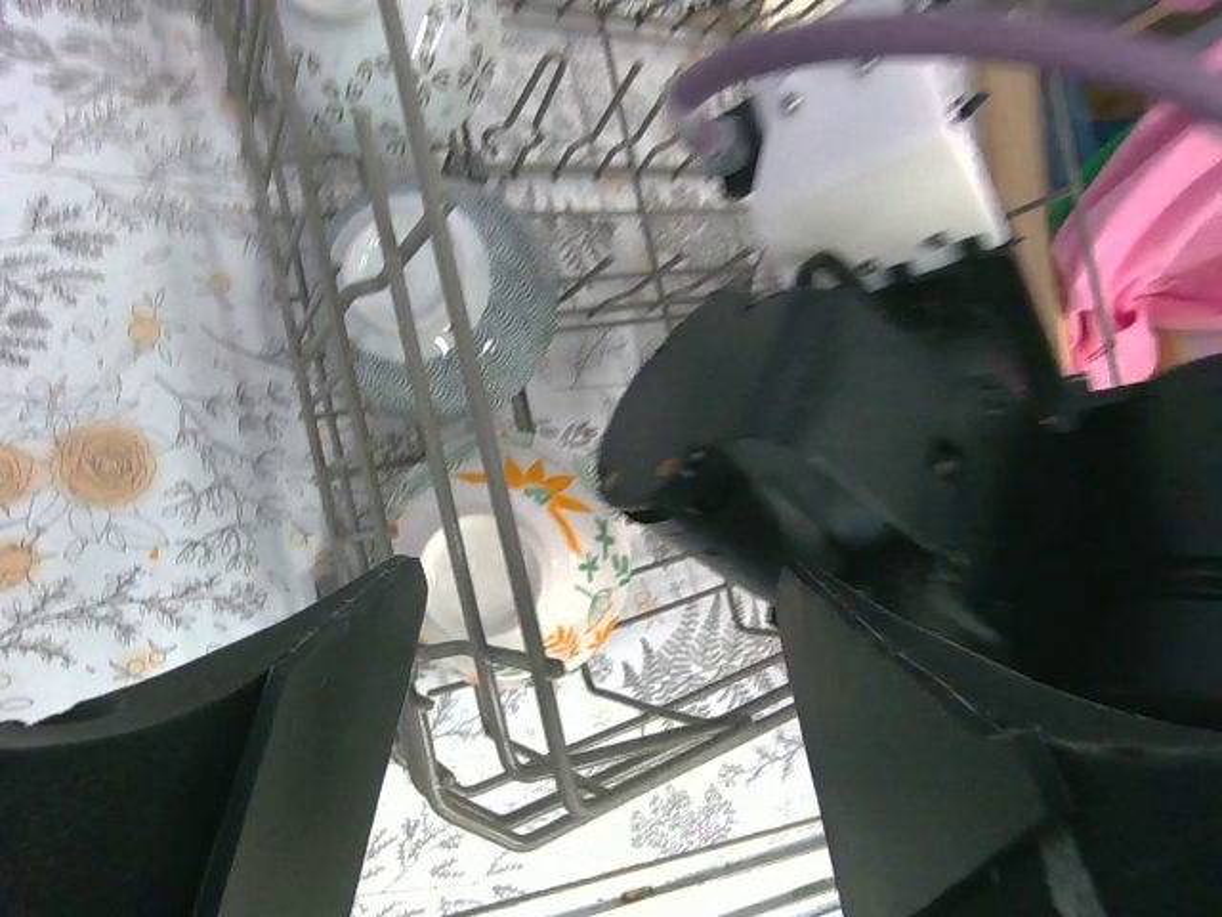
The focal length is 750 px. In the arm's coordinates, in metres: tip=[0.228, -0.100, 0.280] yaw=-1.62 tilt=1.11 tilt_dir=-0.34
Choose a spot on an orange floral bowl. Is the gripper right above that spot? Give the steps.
Orange floral bowl: pixel (575, 539)
Where the gripper would land: (342, 574)
Offset right in the image ≈ 0.071 m
Offset up in the image ≈ 0.015 m
Image right, in the arm's axes = (cos(yaw), sin(yaw)) = (cos(-1.62), sin(-1.62)) = (-0.049, -0.999)
Image up, in the arm's axes = (-sin(yaw), cos(yaw)) = (0.999, -0.049)
Move = offset right * image right + offset up * image up = 0.071 * (-0.049, -0.999) + 0.015 * (0.999, -0.049) = (0.012, -0.072) m
Target = tip + move = (0.228, -0.100) + (0.012, -0.072) = (0.240, -0.172) m
Length of the move = sqrt(0.012^2 + (-0.072)^2) = 0.073 m
Lined up (within 0.02 m)? 0.073 >= 0.02, so no
